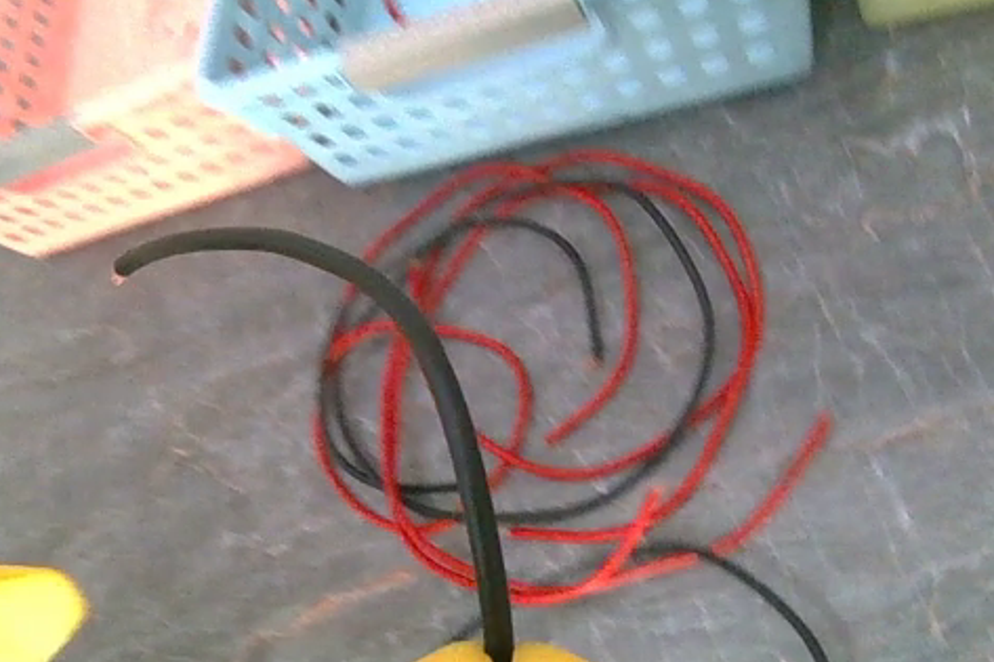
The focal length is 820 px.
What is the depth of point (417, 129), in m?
0.30
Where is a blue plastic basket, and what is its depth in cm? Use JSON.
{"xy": [536, 43], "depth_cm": 24.3}
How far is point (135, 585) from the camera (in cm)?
34.3
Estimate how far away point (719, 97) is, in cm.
29.3
